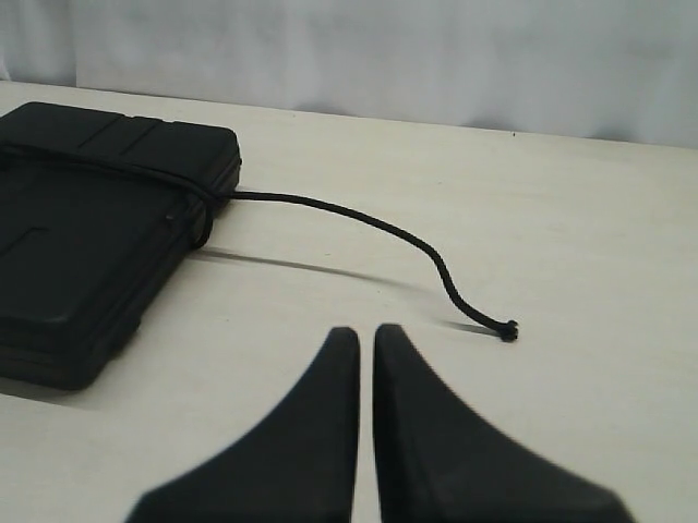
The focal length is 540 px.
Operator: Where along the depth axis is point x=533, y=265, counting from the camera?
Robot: approx. 45.9 centimeters
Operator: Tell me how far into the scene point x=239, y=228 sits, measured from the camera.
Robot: approx. 46.7 centimeters
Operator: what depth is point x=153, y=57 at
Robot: approx. 69.3 centimeters
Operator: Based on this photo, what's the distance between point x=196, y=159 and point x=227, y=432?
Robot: approx. 22.4 centimeters
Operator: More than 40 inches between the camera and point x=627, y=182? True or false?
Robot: false
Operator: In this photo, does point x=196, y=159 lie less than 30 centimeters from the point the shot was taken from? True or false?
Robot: false
